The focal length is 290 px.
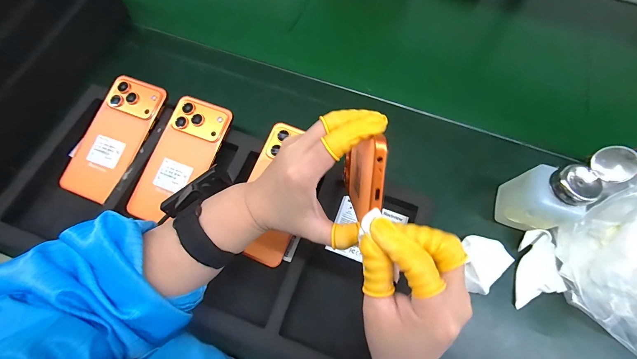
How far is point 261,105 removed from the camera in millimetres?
427

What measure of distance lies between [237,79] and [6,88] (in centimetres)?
27.9

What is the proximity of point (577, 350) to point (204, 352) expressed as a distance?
39.2 centimetres

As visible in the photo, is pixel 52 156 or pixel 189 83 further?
pixel 189 83

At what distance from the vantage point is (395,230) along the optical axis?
0.597ft

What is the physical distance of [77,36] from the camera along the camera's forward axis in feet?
1.364

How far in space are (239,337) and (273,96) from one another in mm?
311

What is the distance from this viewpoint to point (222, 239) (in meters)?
0.246

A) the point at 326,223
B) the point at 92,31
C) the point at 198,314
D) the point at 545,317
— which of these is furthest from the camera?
the point at 92,31

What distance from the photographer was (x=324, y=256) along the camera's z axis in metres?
0.345

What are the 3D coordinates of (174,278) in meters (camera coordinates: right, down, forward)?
(-0.124, 0.085, 0.252)

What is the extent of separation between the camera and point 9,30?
0.358 meters

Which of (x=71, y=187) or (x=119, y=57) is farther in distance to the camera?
(x=119, y=57)

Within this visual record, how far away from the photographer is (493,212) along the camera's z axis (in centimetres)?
37.1

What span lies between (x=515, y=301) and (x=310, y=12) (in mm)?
819

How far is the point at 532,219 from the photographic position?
334 mm

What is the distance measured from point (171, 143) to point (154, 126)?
0.038 m

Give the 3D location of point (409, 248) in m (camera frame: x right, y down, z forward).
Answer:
(0.054, 0.041, 0.174)

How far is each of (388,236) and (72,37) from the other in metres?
0.510

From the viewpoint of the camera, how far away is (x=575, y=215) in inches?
11.72

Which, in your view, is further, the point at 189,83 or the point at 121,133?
the point at 189,83

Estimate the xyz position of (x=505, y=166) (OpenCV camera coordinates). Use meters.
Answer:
(0.249, -0.018, 0.389)

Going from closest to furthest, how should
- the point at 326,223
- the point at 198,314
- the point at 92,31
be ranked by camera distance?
the point at 326,223
the point at 198,314
the point at 92,31
